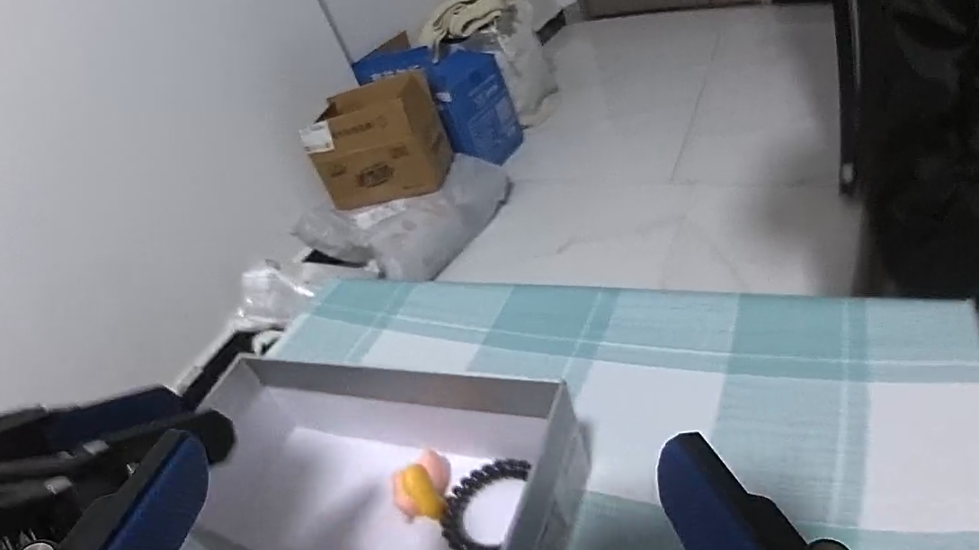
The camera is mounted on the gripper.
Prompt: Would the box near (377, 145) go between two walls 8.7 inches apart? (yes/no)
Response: No

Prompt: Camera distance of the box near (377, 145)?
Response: 44.1 inches

